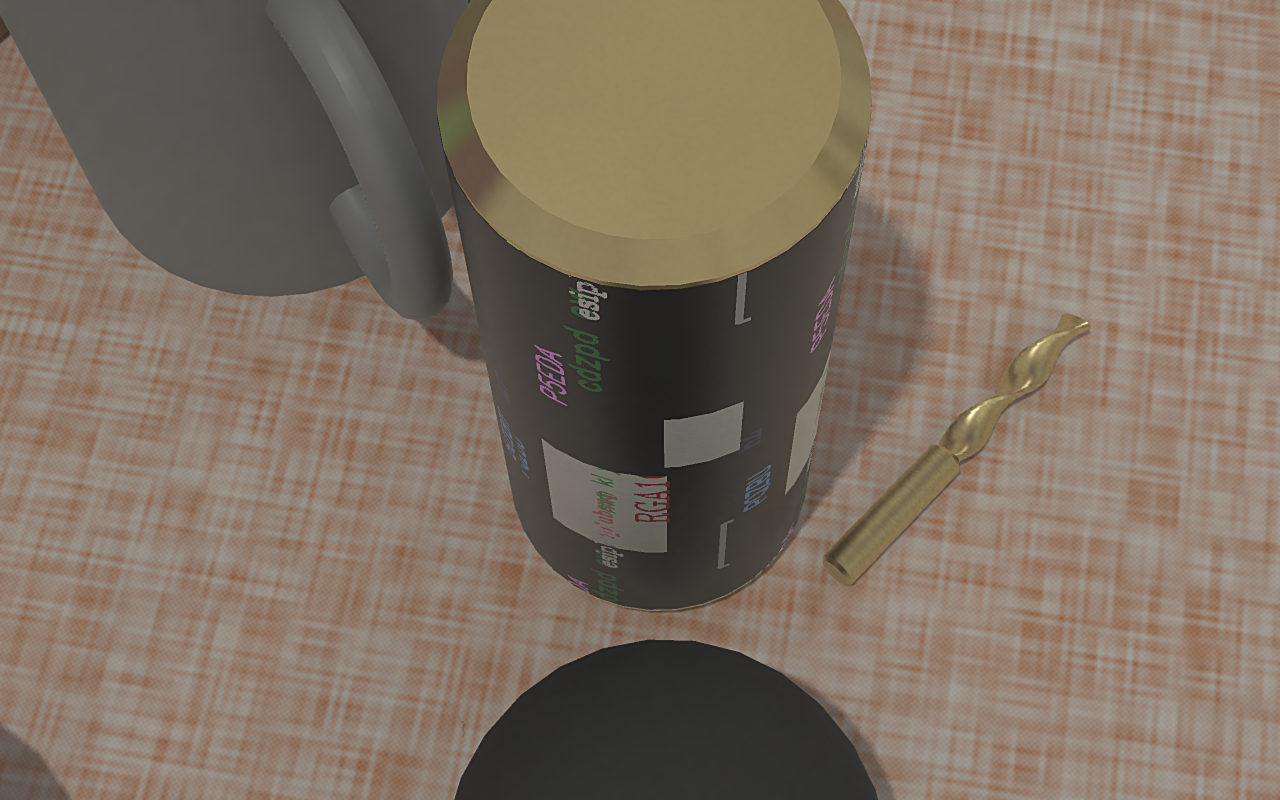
Give me the range from the camera to the mug at pixel column 256, row 138. I need it in millimeters. Digits only.
329
Which object, the point at column 738, row 745 or the point at column 761, row 619, has more distance to the camera?
point at column 761, row 619
I'd like the distance from the camera to the can at pixel column 656, row 270. I need it in millimeters. Digits only.
235
Tell me how far into the scene the point at column 1250, row 669 sits, measured from the camera. I need it in millimeters. Digits only.
350
If I'm looking through this camera, how far away is the point at column 783, row 417? I need it in millimeters. Digits only.
290
